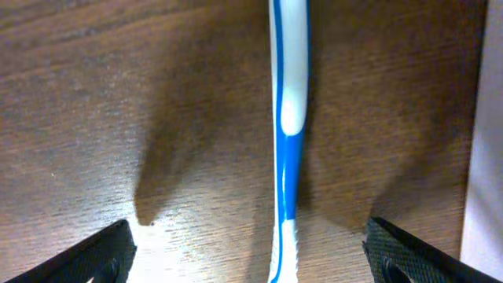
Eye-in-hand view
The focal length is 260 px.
<question>To get the tool pointing straight at the toothbrush, which way do I go and by how much (centimeters)?</question>
<answer>1.0 to the right / 7.4 up</answer>
<question>Please tell me the depth of the toothbrush as seen from the camera. In centimeters, please. Just the number.</question>
<answer>6.3</answer>
